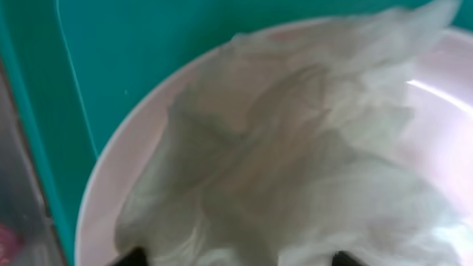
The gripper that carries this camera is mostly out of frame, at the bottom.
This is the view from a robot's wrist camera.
Q1. Is the plate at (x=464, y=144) left or right of the gripper, and by how much?
A1. Right by 8 centimeters.

Q2. How far to go forward till I'm level with the plate?
A2. ~2 centimeters.

Q3. How far vertically does the plate sit from the gripper's forward line, in the gripper's own frame?
A3. Up by 3 centimeters.

